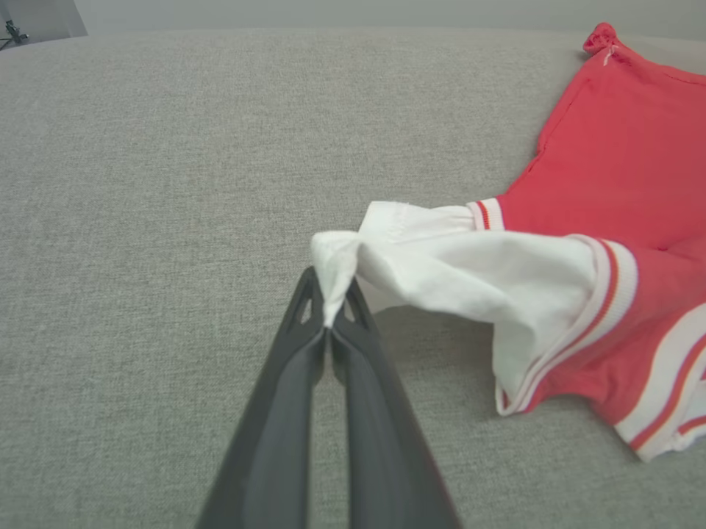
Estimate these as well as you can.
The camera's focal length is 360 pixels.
What is the distance between the camera and the surface at 411,61? No need to be exact.

Approx. 28 centimetres.

How much is the distance from the surface at 411,61 to the surface at 132,451? No need to be exact.

Approx. 30 centimetres.

closer one? the surface at 53,369 / the surface at 276,139

The surface at 53,369.

closest to cam between the surface at 238,240 and the surface at 132,451?

The surface at 132,451.

How much distance lies between the surface at 238,240 and the surface at 53,200, point to point? No need to be exact.

Approx. 10 centimetres.

is the surface at 644,404 further away than 29 centimetres from cam
True or false?

False.

How much distance separates the camera from the surface at 53,200? No need to be exact.

Approx. 17 centimetres.

